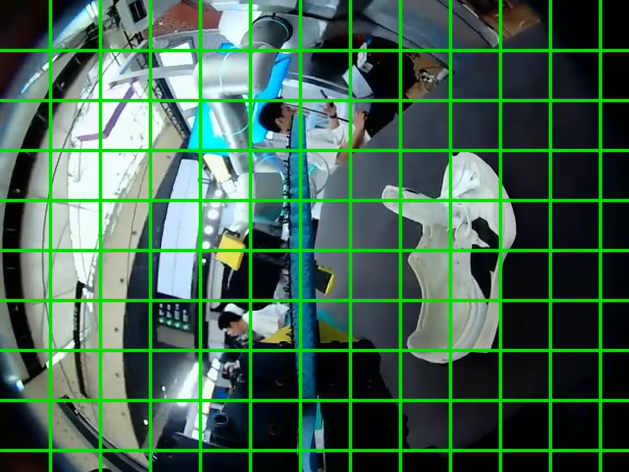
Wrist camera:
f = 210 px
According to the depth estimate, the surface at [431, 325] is 207 millimeters from the camera.
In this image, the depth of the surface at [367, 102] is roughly 1126 millimeters.
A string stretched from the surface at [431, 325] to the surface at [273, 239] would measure 234 millimeters.
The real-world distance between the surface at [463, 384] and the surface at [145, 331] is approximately 7014 millimeters.
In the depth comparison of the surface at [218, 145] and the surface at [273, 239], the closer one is the surface at [273, 239].
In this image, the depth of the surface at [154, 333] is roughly 4570 millimeters.
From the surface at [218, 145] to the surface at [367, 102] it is 1168 millimeters.
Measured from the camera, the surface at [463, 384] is 184 millimeters away.
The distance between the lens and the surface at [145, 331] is 4254 millimeters.
